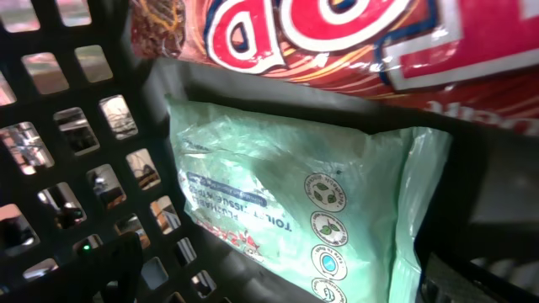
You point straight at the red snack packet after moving 1.2 inches to the right and 2.6 inches up.
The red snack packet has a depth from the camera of 1.9 inches.
